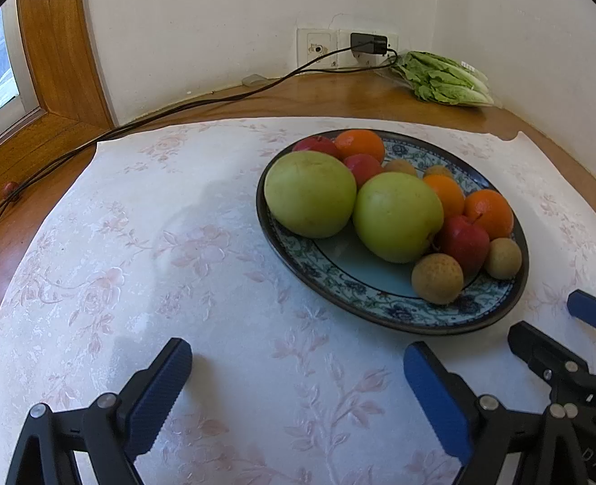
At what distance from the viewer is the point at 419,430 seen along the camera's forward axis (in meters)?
0.087

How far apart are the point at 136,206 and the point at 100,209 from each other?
0.039 meters

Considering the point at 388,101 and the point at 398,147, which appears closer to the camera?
the point at 398,147

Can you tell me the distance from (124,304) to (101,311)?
1.7cm

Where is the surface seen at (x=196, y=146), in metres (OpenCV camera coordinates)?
(-0.097, -0.095, 0.247)

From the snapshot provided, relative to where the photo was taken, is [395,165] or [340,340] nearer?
[340,340]

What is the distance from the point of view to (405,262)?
0.141 m

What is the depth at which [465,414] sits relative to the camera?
56mm

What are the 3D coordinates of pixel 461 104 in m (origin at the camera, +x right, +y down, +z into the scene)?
(0.281, -0.247, 0.381)

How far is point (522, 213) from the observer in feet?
0.603

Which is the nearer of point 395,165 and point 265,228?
point 265,228

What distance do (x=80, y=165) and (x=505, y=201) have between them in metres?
0.428

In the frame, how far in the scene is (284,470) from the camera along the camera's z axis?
0.256ft

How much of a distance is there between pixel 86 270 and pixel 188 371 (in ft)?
0.351

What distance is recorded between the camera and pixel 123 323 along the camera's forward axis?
119mm

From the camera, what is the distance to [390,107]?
1.125ft

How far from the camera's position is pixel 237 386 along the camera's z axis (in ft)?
0.333

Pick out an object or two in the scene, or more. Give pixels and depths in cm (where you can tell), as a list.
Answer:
- blue patterned plate [353, 292]: 12.3 cm
- black cable [173, 111]
